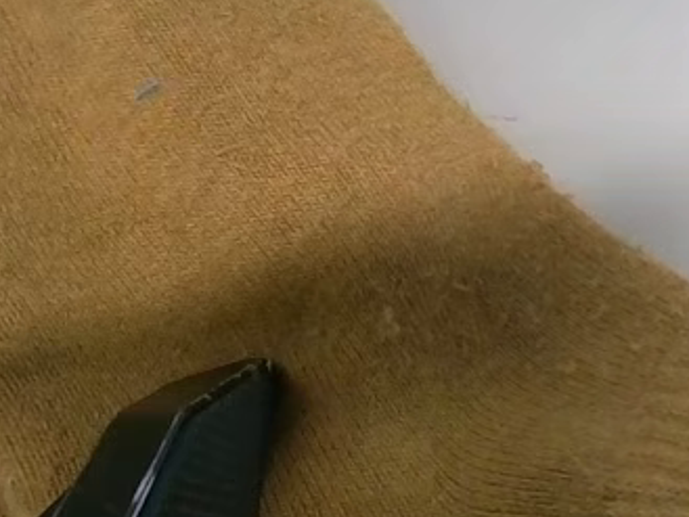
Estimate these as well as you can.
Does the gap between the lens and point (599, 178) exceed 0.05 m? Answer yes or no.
Yes

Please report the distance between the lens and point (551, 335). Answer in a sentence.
Point (551, 335) sits about 0.098 m away.

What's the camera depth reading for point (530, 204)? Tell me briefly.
Looks like 0.105 m.

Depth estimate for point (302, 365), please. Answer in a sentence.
It's 0.099 m away.

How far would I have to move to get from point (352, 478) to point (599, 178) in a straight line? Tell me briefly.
Looks like 0.057 m.

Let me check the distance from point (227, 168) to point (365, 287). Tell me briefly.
Around 0.023 m, point to point.

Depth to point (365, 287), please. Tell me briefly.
0.101 m, roughly.

